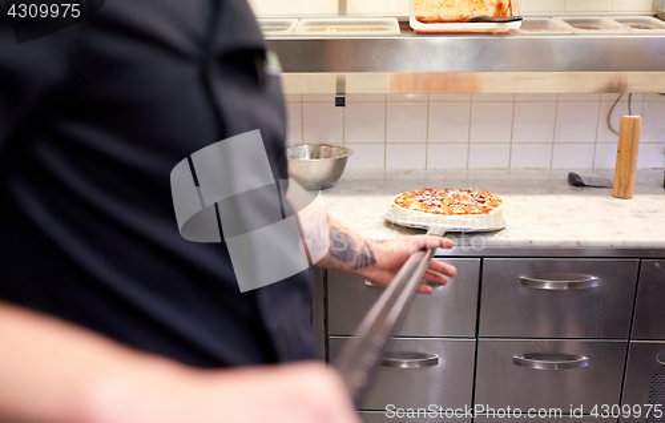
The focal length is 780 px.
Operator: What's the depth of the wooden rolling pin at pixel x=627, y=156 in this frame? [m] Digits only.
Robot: 2.26
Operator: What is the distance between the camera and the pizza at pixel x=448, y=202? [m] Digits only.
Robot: 2.14
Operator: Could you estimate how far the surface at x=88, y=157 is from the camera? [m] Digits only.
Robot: 1.07
